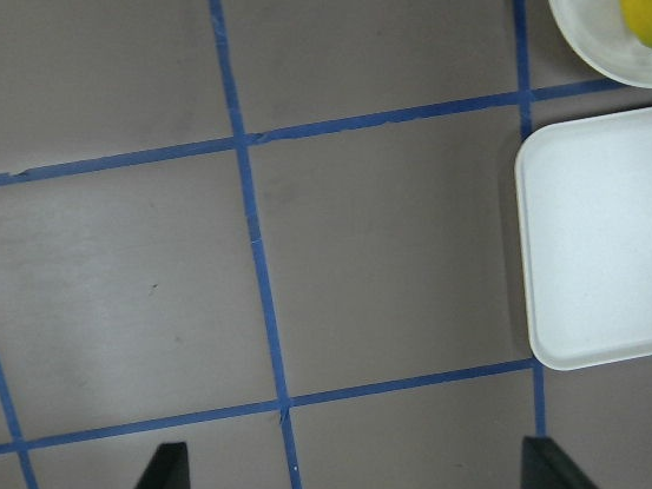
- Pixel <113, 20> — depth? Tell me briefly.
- 16.7 inches.
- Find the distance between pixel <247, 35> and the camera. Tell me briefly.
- Approximately 17.0 inches.
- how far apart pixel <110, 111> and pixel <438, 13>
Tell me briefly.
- Close to 10.7 inches.
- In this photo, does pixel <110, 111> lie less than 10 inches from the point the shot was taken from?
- no
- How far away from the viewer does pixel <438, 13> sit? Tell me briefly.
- Roughly 17.3 inches.
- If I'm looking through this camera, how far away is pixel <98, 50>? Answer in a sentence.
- It's 16.8 inches away.
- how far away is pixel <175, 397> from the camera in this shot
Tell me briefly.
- Around 19.4 inches.
